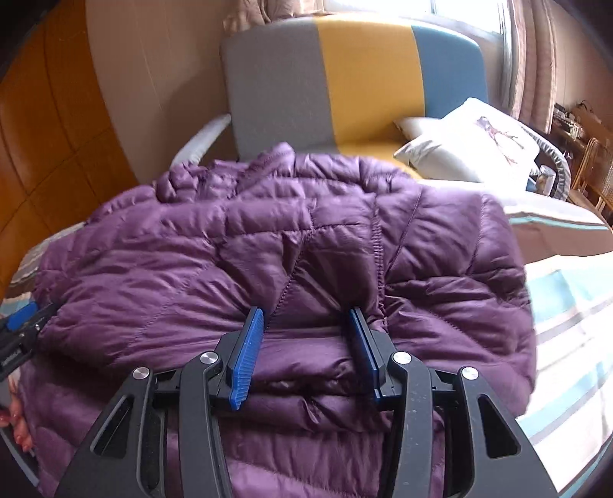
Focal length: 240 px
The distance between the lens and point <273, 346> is 0.11 metres.
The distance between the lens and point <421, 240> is 0.13 metres.
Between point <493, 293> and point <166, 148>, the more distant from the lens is point <166, 148>.
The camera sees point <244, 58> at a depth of 0.62 metres.
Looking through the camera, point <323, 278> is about 0.13 metres away.
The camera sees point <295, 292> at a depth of 0.13 metres.
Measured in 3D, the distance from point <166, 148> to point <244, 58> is 0.80 metres.
